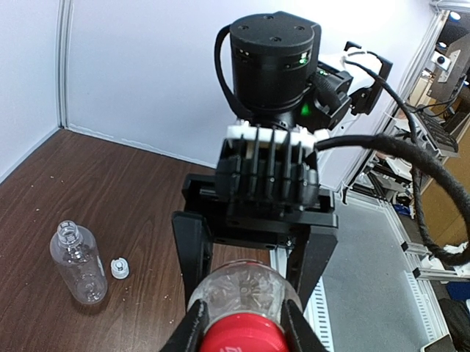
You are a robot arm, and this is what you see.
Gripper's trailing side when heading for the small bottle at [74, 249], camera view: left or right?
A: right B: left

A: right

If a sonar at the camera pinged, whose echo would come back first, the red cap at [244, 331] or the small bottle at [74, 249]?
A: the red cap B: the small bottle

A: the red cap

If the arms must not cross, with one working from the image's left and the other from its right, which object goes to the left arm, the red cap at [244, 331] or the white cap at [120, 267]?
A: the white cap B: the red cap

A: the white cap

Which side of the frame, right or left, would you cut away to lose the red cap at [244, 331] while keeping the small bottle at [74, 249]?
A: left B: right

B: right

If the gripper moves right in the camera's view, relative to the white cap at [120, 267] is it heading toward it or away from it?
A: toward it B: away from it

B: away from it

Dragging both straight at the camera, does the white cap at [120, 267] reach it after the small bottle at [74, 249]?
A: yes B: no

A: yes

